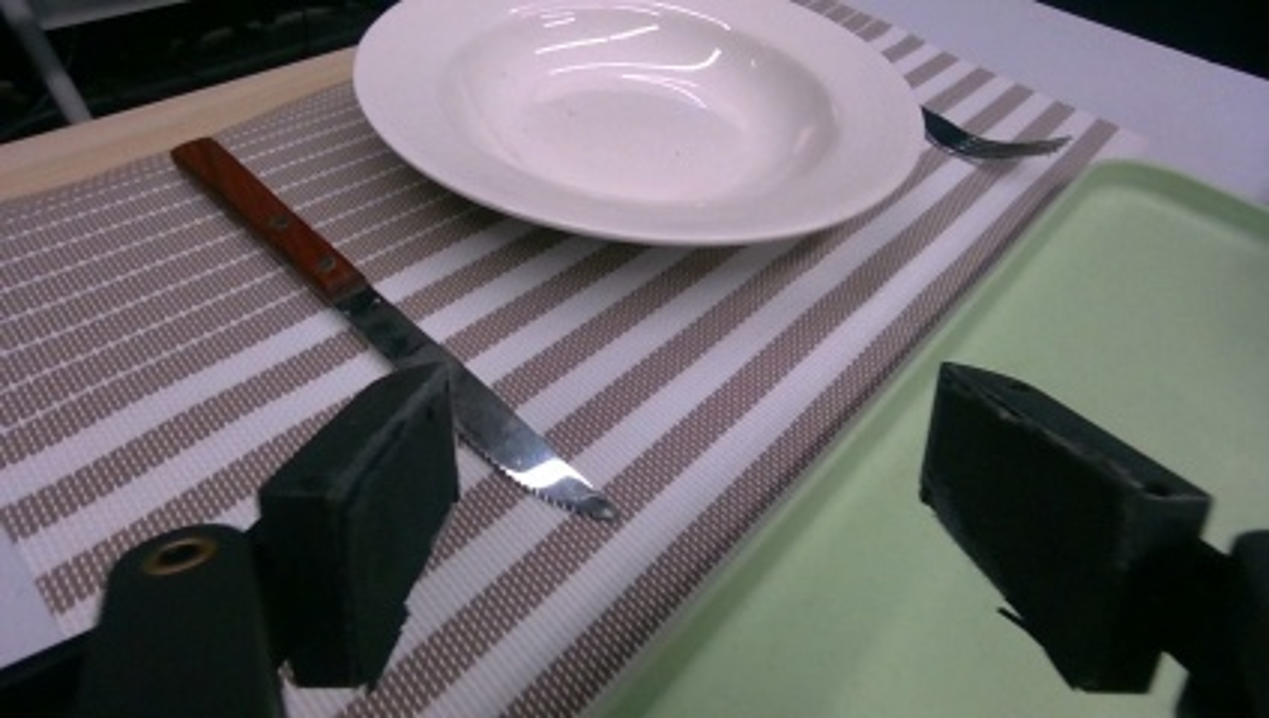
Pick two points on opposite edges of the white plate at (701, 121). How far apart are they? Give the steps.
Actual size ~ 19.1 cm
Opposite edges: (369, 122), (920, 122)
Size in pixels = 920 - 369 = 551 px
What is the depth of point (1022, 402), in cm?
8.2
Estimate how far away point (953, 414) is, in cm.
8.9
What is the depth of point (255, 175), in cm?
23.5
